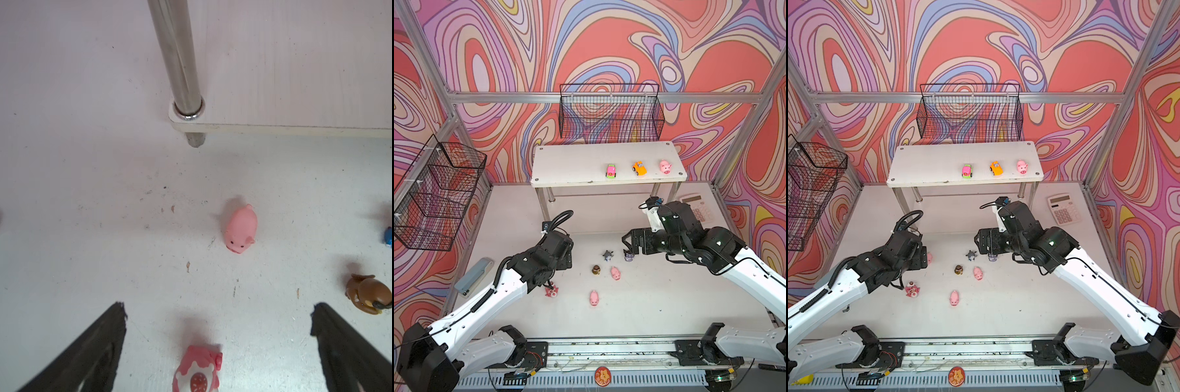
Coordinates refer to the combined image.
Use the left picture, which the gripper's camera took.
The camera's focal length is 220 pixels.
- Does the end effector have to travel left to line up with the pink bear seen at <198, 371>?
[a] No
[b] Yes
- [b]
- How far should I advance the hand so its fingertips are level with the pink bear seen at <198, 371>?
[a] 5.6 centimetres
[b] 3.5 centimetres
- [b]
